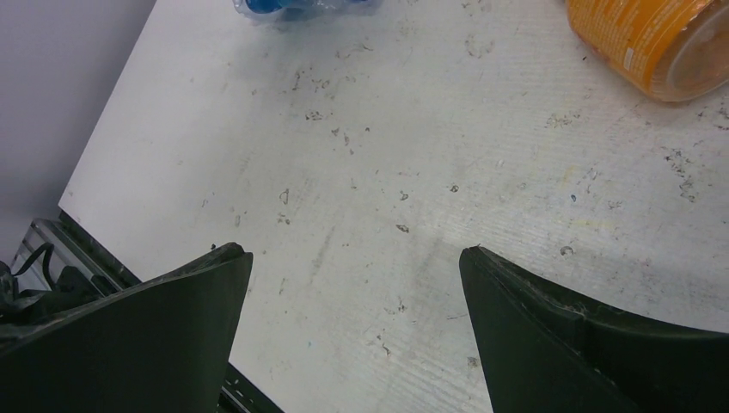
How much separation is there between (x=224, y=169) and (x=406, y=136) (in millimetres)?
208

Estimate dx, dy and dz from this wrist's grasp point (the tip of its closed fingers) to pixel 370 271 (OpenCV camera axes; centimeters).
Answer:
(1.0, 2.9, 11.8)

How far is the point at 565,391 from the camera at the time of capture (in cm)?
7.5

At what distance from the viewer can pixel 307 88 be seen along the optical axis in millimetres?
361

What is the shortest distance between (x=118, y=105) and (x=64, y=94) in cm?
9.6

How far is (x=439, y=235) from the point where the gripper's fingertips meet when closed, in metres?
0.114

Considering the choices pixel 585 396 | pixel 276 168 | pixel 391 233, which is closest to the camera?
pixel 585 396

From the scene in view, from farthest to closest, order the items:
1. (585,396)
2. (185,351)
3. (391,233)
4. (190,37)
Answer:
(190,37), (391,233), (185,351), (585,396)

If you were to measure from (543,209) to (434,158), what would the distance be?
3.21 inches

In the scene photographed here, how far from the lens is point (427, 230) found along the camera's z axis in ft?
0.834

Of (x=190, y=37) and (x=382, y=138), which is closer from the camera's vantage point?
(x=382, y=138)

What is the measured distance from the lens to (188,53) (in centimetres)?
50.9

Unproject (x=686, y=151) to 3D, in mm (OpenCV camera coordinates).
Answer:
(169, -29, 192)

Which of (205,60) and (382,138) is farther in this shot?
(205,60)

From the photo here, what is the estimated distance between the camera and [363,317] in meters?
0.260

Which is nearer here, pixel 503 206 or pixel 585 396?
pixel 585 396

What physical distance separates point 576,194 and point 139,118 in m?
0.556

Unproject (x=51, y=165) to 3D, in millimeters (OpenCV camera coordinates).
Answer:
(-509, -66, 603)

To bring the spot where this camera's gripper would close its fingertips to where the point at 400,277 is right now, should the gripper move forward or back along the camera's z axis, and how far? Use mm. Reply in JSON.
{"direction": "forward", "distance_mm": 106}

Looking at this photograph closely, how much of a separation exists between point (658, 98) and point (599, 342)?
0.599ft

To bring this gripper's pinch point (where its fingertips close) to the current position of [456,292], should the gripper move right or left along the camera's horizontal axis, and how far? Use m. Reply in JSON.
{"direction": "right", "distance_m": 0.062}

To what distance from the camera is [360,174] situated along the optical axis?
29.7cm

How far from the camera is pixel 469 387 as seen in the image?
213mm

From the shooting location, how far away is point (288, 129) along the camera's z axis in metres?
0.358

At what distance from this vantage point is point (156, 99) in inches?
20.43

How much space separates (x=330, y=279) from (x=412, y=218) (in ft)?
0.255

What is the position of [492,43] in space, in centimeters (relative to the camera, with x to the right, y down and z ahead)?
(9.5, -11.8, 27.0)
